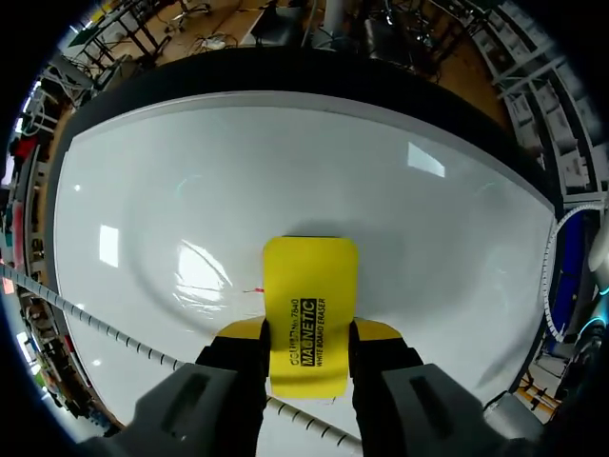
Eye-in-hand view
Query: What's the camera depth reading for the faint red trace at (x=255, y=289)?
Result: 12.6 cm from the camera.
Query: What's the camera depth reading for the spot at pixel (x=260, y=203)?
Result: 12.5 cm from the camera.
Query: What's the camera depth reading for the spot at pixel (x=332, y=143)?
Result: 12.6 cm from the camera.
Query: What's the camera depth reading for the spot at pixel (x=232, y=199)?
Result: 12.5 cm from the camera.
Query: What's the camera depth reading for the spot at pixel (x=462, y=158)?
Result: 13.1 cm from the camera.
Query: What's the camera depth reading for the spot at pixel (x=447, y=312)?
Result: 13.3 cm from the camera.
